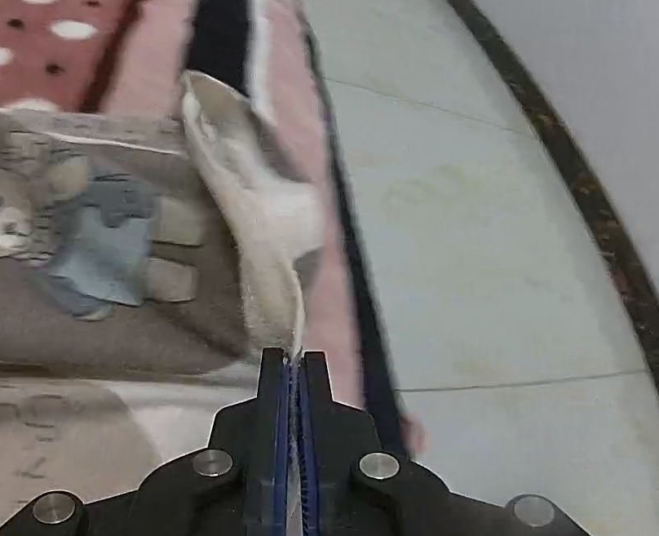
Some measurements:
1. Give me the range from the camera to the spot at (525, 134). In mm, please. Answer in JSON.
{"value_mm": 1454}
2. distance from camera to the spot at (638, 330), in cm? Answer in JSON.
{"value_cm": 110.0}
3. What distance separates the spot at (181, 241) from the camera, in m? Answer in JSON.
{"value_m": 0.131}
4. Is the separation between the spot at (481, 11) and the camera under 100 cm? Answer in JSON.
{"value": false}
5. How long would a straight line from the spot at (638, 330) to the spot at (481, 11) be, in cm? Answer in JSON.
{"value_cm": 138.2}
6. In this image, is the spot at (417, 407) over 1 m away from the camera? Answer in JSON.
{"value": false}
